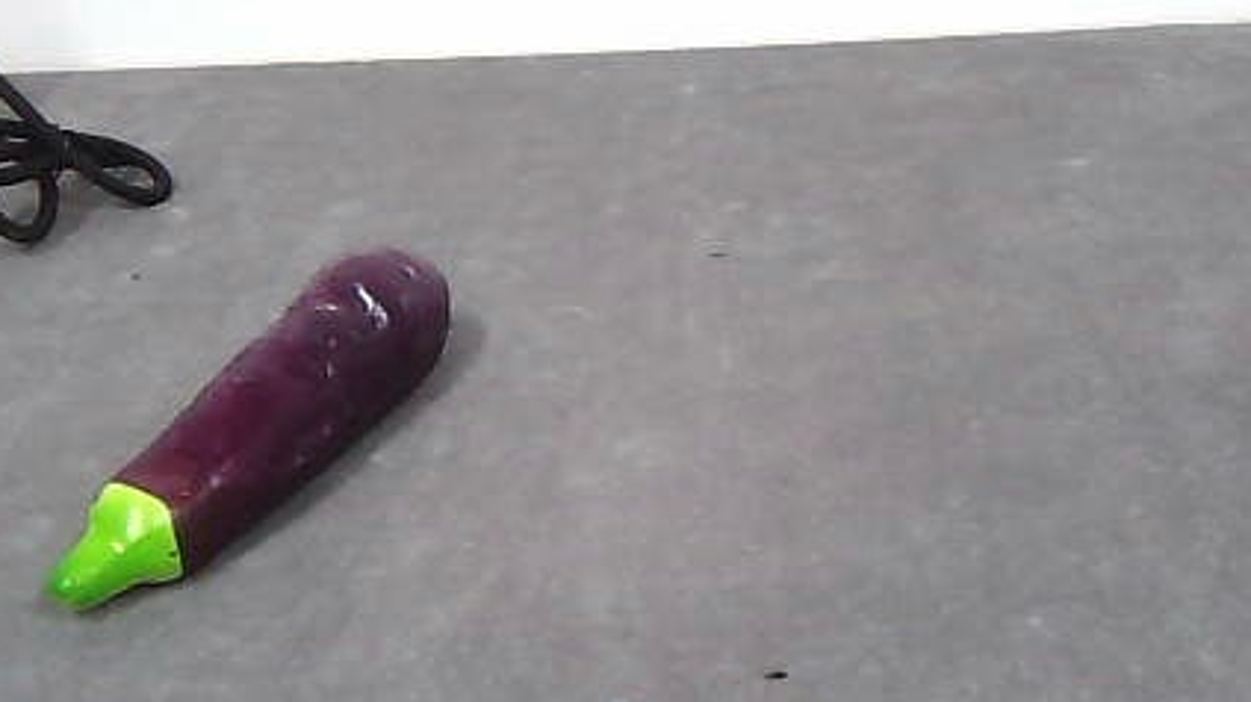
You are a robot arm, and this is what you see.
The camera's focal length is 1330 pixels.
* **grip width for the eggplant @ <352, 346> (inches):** 1.5
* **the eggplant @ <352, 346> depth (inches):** 15.2
